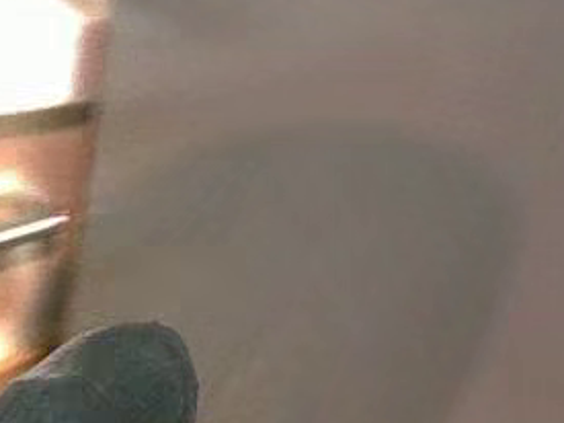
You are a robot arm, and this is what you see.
The distance between the lens and the spot at <115, 146> is 358mm.
Measured from the camera, the spot at <380, 413> is 320mm away.
In this photo, of the spot at <234, 208> and the spot at <505, 231>, the more distant one is the spot at <234, 208>.
The spot at <464, 21> lies at roughly 271mm from the camera.
Seen from the camera, the spot at <413, 124> lies at a depth of 288mm.
Judging by eye, the spot at <460, 167> is 283mm from the camera.
